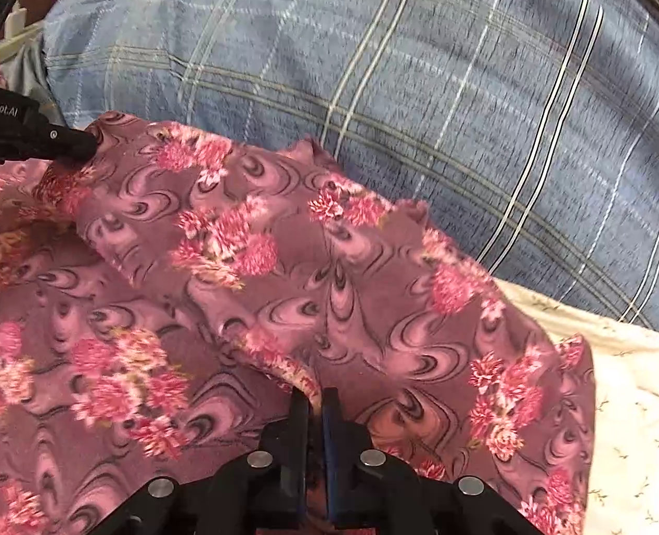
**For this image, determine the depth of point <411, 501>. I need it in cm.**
5.6 cm.

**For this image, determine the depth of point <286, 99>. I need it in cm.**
24.1 cm.

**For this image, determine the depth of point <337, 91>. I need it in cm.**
23.1 cm.

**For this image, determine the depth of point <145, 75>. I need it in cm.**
26.2 cm.

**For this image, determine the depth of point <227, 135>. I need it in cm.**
26.1 cm.

